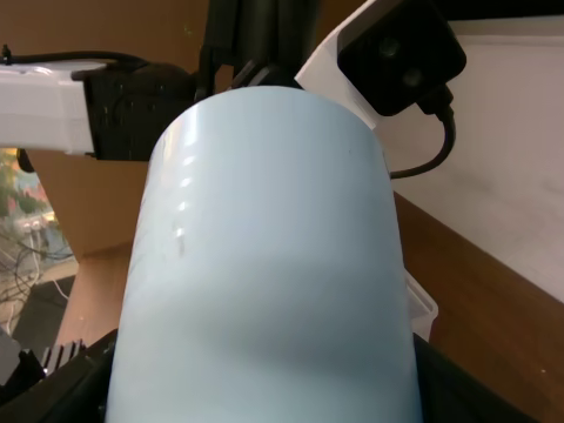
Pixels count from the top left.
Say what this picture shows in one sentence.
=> The picture shows a close-up of a light blue, cup-like object in front of black and white robotic equipment and a brown surface.
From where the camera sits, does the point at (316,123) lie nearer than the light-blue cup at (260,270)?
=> no
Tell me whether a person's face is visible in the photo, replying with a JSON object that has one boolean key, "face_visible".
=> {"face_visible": false}
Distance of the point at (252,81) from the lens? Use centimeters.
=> 17.8 cm
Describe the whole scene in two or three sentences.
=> A smooth, pale blue cup-shaped object fills the middle of the view, hiding much of what is behind it. Behind it are black and white pieces of robotic equipment with black cables, along with a brown surface and a white panel on the right. At the left edge, a cluttered patch with tangled wires is visible.
